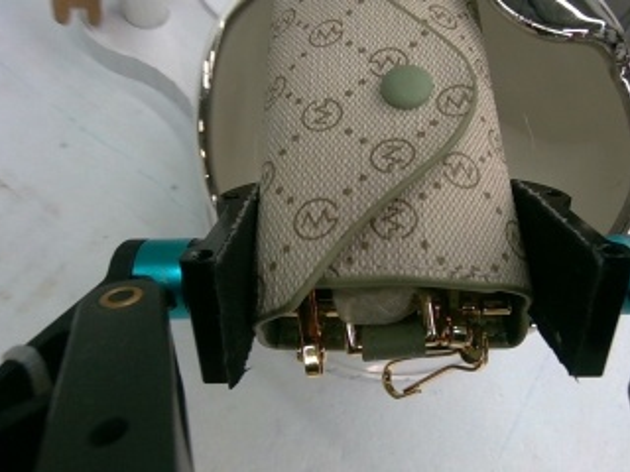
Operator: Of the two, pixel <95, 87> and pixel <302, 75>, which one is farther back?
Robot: Pixel <95, 87> is farther.
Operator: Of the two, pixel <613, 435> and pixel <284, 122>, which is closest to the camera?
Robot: Pixel <284, 122>.
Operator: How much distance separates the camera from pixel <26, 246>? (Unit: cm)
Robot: Estimated at 18 centimeters.
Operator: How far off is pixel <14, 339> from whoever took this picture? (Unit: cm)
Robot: The depth is 17 centimeters.
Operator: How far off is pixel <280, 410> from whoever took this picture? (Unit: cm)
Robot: Its depth is about 17 centimeters.
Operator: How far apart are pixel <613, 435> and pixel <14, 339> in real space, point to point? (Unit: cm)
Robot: It comes to 26 centimeters.
